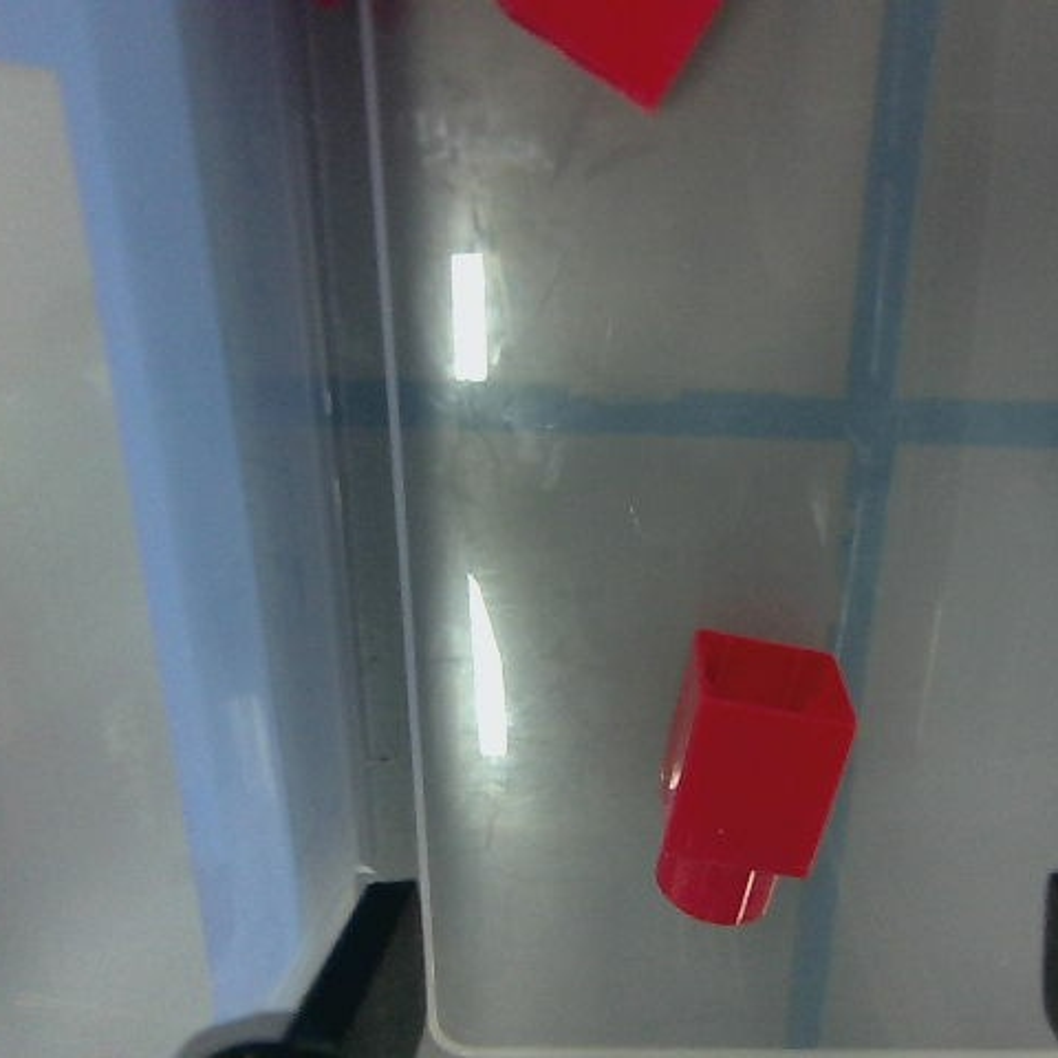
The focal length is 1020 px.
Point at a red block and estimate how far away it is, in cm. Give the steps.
Position in the image: (757, 772)
Edges: (716, 925), (785, 645)
Size in pixels = √((785 − 716)² + (925 − 645)²) = 288 px
Actual size ≈ 6.0 cm
Depth = focal length × actual size / size in pixels = 1020 × 6.0 / 288 = 21.2 cm
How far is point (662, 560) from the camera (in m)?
0.22
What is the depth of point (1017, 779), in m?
0.24
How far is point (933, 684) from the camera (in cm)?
23.3
